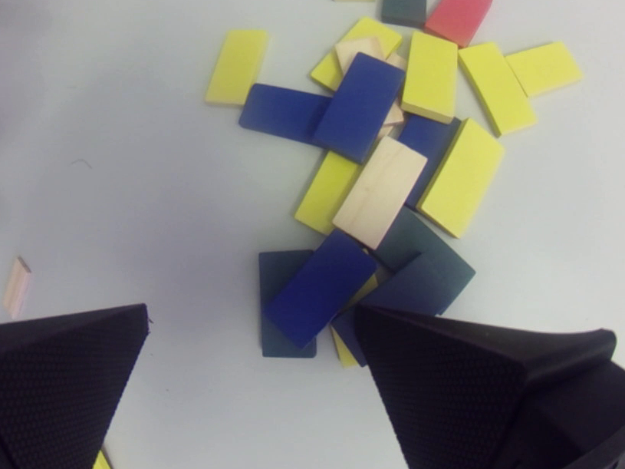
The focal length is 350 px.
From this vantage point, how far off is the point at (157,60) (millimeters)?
That's 163 mm.
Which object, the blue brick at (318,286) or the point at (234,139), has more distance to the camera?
Farther: the point at (234,139)
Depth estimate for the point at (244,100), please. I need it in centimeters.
Maybe 14.5 cm.
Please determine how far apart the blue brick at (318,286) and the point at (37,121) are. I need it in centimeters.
Close to 22.4 cm.
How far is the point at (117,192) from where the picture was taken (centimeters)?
Depth: 15.9 cm.
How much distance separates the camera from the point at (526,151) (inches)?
Depth: 4.9 in.
